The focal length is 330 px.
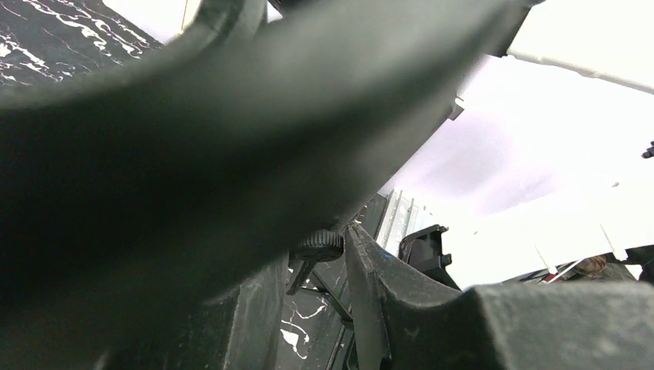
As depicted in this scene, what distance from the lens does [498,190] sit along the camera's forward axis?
0.60m

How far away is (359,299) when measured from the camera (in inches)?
3.58

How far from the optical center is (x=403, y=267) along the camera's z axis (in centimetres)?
9.2

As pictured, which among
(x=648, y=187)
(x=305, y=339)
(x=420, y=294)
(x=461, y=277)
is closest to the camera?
(x=420, y=294)

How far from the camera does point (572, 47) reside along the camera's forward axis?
21.4 cm

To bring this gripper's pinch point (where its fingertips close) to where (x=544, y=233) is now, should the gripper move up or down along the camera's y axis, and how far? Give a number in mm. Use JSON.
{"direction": "down", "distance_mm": 23}

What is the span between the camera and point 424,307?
0.137 ft

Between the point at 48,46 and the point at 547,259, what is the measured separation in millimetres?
698

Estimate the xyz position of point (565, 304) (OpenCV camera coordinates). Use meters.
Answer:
(0.024, 0.012, 0.032)

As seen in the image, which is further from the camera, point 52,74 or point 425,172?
point 425,172

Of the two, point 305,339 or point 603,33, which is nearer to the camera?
point 603,33

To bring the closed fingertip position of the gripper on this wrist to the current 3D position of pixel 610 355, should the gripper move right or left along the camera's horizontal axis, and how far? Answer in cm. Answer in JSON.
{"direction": "right", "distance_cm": 2.8}

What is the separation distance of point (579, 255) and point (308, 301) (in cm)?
28.5

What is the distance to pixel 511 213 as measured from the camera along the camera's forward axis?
1.048 ft

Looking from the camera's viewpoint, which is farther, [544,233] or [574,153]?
[574,153]

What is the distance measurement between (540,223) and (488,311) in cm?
31.7

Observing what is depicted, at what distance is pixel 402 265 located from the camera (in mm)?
94

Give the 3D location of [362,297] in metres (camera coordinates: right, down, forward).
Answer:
(0.011, 0.028, 0.086)

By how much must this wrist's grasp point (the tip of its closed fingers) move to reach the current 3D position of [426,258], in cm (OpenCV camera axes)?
(11.6, 5.9, 21.1)

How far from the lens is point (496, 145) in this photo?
0.56 metres

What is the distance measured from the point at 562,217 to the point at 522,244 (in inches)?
1.56

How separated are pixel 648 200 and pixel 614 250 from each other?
0.158 feet

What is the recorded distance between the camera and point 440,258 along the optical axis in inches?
13.59

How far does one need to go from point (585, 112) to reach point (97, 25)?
0.81 meters

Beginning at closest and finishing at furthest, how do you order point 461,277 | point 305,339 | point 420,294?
1. point 420,294
2. point 461,277
3. point 305,339

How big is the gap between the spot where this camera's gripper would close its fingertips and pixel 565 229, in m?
0.25

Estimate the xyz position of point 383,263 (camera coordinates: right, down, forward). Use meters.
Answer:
(0.018, 0.021, 0.094)
